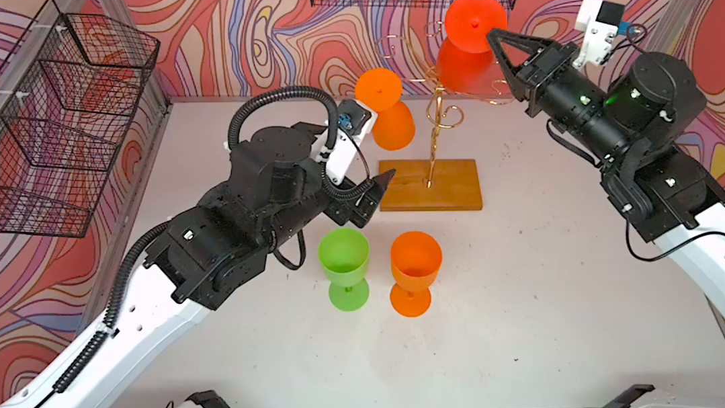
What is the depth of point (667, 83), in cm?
41.3
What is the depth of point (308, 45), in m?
1.17
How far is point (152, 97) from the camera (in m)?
1.22
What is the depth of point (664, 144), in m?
0.48
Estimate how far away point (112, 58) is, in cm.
102.6
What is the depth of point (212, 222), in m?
0.46
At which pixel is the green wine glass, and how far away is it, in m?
(346, 250), 0.837 m
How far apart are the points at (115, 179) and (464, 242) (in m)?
0.75
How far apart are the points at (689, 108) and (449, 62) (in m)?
0.35
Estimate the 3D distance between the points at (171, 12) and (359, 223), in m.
0.76
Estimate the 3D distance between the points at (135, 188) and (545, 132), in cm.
93.2
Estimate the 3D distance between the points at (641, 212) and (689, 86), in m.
0.12
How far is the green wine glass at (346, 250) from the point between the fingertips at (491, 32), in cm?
44.0
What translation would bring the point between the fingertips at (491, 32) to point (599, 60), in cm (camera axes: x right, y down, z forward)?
11.2, 4.1, -4.2
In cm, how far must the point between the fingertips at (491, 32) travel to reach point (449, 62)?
13.4
